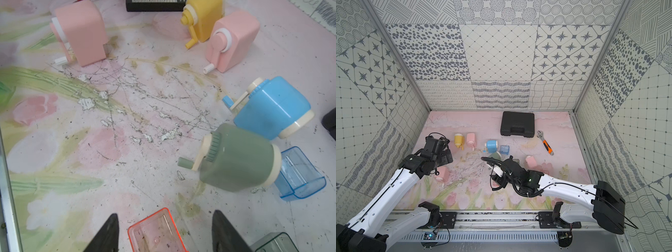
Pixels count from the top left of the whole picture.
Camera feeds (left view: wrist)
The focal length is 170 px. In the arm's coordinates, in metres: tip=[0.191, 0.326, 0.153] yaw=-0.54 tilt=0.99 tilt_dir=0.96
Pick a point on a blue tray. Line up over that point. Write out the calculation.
Blue tray: at (300, 173)
Where the gripper would land: (153, 226)
Offset right in the image ≈ 0.216 m
Offset up in the image ≈ 0.065 m
Image right, in the arm's axes = (cos(yaw), sin(yaw)) = (cos(-0.54), sin(-0.54)) = (0.858, -0.514)
Image up, in the arm's axes = (-sin(yaw), cos(yaw)) = (0.514, 0.858)
Move = offset right × image right + offset up × image up = 0.216 × (0.858, -0.514) + 0.065 × (0.514, 0.858) = (0.219, -0.055) m
New position = tip + move = (0.191, 0.326) + (0.219, -0.055) = (0.410, 0.271) m
Length of the move = √(0.219² + (-0.055)²) = 0.226 m
Lined up already (within 0.02 m)? 0.226 ≥ 0.02, so no
